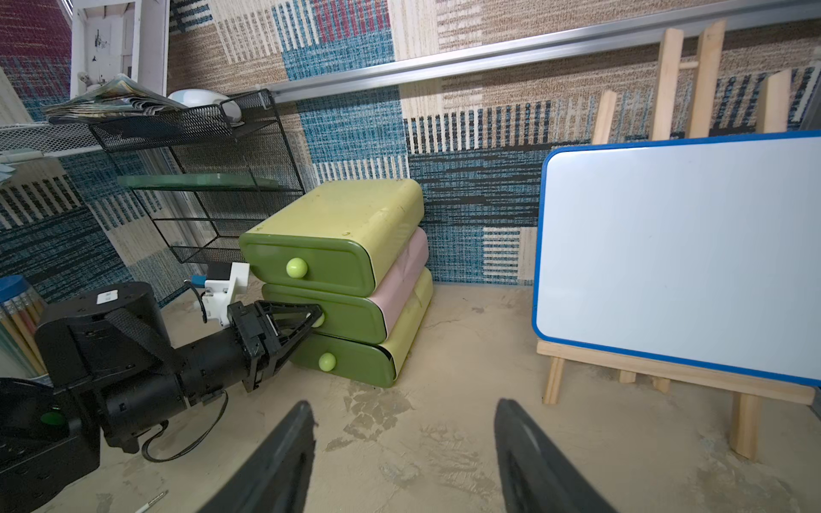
- From fingertips to the green drawer @ (355, 319), what's the distance? Tell me briefly.
- Around 11.6 inches, I'd say.
